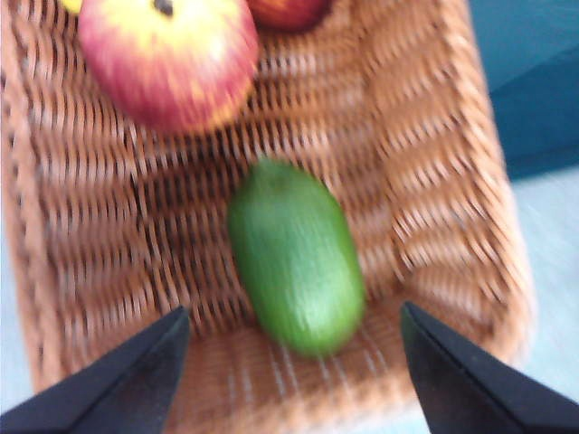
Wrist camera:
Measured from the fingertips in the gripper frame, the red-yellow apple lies 4.8 centimetres to the left, 7.2 centimetres up and 5.7 centimetres forward.
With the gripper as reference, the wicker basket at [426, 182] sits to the right.
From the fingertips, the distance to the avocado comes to 4.3 centimetres.
